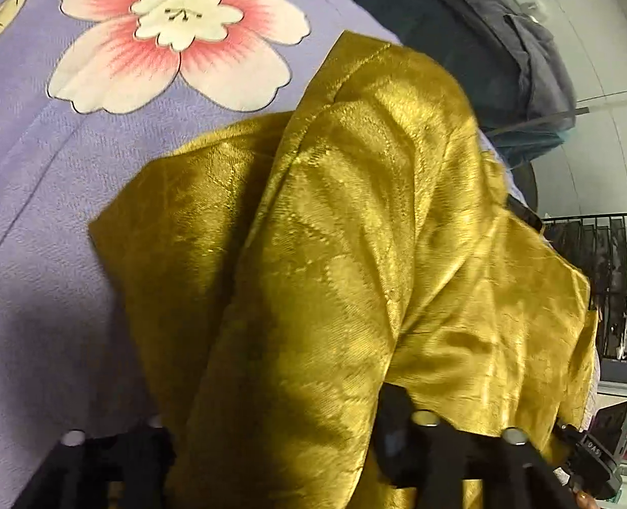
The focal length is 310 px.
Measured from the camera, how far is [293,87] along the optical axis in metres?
0.158

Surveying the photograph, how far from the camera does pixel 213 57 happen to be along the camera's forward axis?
0.133 meters

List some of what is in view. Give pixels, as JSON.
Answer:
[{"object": "gold garment", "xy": [347, 254]}]

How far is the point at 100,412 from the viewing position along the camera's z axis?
0.089m

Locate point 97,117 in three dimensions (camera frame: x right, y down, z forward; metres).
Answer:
(-0.094, -0.063, 0.104)

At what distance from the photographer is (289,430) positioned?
6.2 cm

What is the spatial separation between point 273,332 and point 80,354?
0.083 m

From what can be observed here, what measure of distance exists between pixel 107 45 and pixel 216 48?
0.059m

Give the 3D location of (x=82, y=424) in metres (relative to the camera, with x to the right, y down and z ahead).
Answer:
(-0.090, 0.065, 0.083)

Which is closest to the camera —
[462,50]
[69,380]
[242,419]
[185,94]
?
[242,419]

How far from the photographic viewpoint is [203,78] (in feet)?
0.427

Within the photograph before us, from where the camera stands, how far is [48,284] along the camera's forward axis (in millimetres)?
86

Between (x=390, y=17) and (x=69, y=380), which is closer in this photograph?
(x=69, y=380)

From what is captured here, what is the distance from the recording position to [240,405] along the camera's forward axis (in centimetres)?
6.3

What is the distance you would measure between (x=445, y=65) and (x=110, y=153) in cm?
77.6

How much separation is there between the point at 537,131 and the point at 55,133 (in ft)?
2.860

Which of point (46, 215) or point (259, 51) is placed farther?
point (259, 51)

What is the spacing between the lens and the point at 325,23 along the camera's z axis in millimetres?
177
